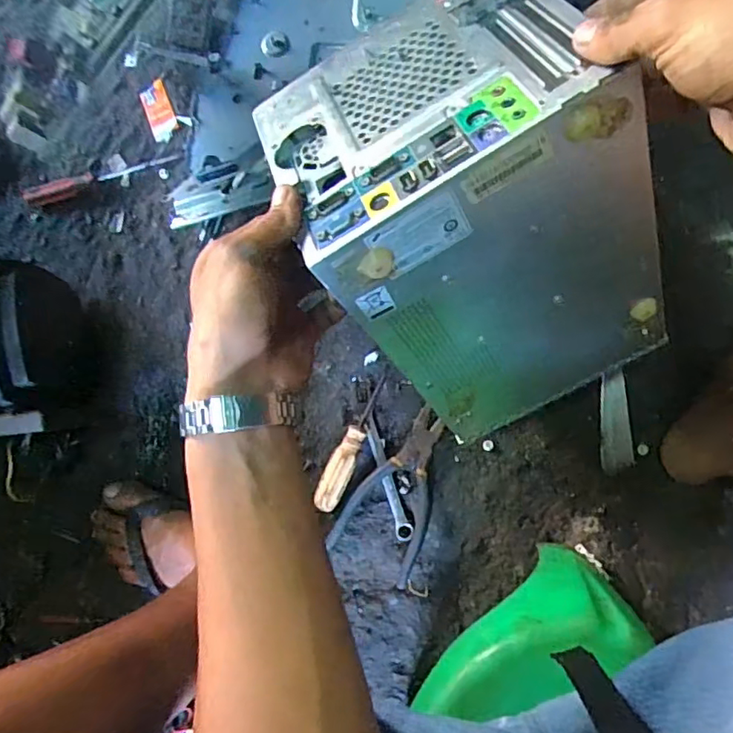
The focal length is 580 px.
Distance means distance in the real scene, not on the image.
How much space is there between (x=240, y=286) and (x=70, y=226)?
0.502 metres

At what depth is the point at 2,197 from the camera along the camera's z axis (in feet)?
2.374

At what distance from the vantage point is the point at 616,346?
1.544 feet

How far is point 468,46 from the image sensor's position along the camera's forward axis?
1.127 ft

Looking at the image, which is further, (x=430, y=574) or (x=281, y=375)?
(x=430, y=574)

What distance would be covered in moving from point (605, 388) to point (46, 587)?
65.7cm

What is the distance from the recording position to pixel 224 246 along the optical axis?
0.300 m

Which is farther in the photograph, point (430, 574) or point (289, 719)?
point (430, 574)

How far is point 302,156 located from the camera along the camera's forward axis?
1.233 feet

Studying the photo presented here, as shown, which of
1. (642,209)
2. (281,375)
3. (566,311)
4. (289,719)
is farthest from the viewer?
(566,311)

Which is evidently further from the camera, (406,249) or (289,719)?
(406,249)

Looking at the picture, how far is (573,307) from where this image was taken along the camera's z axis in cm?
41.6

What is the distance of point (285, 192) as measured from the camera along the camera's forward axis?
0.332m

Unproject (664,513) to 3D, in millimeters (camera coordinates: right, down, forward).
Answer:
(308, 152, 596)

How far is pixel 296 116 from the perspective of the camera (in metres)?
0.391

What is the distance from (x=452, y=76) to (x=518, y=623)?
0.407 m

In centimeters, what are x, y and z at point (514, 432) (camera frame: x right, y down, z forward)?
(15.7, 7.0, 60.9)

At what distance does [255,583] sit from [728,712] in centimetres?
28.3

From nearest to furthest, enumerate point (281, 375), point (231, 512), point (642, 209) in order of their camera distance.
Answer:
point (231, 512), point (281, 375), point (642, 209)

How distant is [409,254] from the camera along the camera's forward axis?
33.4cm

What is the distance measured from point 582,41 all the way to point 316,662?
12.75 inches

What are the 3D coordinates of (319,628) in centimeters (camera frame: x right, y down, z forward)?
(-2.2, 12.3, 27.0)

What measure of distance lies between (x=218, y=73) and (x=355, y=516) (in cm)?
53.5
